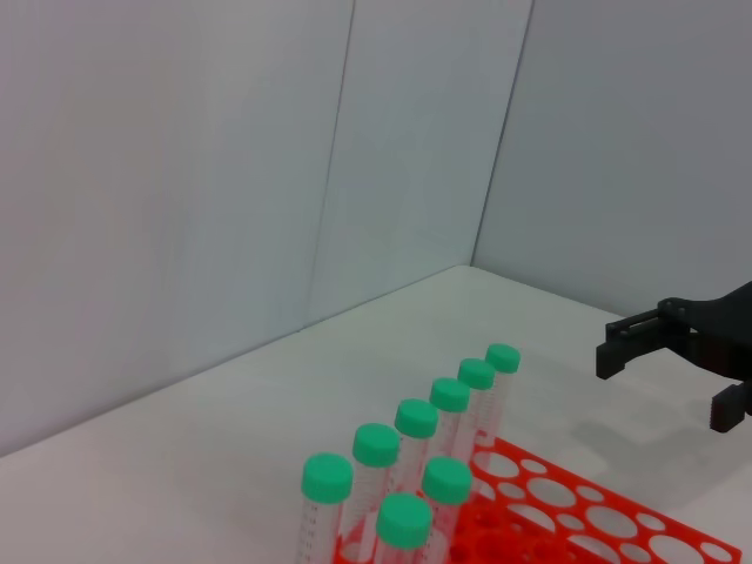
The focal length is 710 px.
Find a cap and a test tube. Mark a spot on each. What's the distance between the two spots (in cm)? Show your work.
Cap: pixel (403, 523), depth ≈ 27.3 cm
Test tube: pixel (327, 472), depth ≈ 28.9 cm
Difference in the image plane ≈ 3.3 cm
Depth difference = 28.9 - 27.3 = 1.6 cm
Distance = sqrt(difference in the image plane^2 + depth difference^2) = sqrt(3.3^2 + 1.6^2) = 3.7 cm
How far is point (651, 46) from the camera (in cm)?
88.3
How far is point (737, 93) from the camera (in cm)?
84.1
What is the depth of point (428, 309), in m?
0.83
